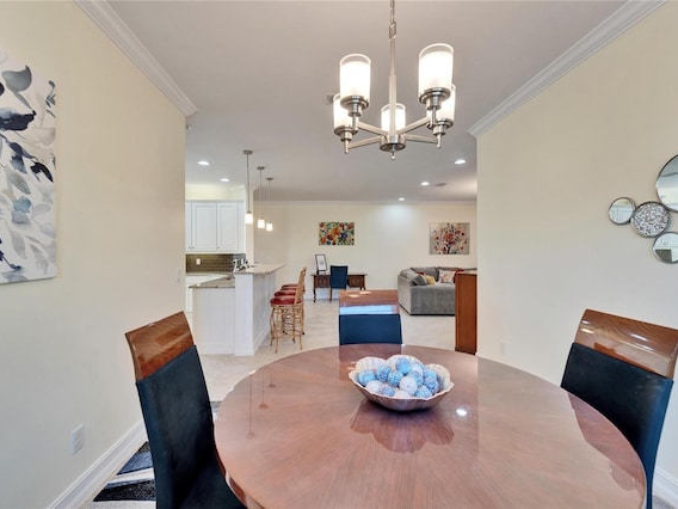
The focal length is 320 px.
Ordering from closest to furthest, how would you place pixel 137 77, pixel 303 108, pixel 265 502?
pixel 265 502
pixel 137 77
pixel 303 108

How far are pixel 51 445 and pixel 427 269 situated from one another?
7.40 metres

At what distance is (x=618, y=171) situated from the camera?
6.18ft

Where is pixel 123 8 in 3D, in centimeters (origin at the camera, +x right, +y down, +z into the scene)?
(-114, -130, 165)

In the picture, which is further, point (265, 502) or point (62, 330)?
point (62, 330)

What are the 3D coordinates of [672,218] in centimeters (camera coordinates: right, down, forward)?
(164, -18, 161)

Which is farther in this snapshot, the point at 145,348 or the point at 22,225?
the point at 22,225

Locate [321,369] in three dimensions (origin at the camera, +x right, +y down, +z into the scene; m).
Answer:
(-0.08, 0.51, 1.40)

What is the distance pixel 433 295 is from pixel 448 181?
2121mm

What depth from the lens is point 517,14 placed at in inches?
68.9

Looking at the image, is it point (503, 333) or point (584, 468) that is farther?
point (503, 333)

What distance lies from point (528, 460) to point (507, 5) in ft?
6.72

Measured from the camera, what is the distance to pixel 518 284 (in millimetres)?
2749

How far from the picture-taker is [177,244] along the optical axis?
104 inches

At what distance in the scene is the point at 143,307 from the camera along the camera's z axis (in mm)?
2135

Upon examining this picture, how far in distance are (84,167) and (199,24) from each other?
3.31 ft

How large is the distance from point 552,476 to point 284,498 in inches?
24.2

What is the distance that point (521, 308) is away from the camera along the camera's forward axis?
2.71 metres

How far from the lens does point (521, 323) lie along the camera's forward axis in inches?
107

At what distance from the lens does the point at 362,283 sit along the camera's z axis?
25.8ft

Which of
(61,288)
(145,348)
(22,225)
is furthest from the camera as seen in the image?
(61,288)

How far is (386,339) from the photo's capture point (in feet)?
6.58

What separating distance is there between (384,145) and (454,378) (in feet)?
3.45
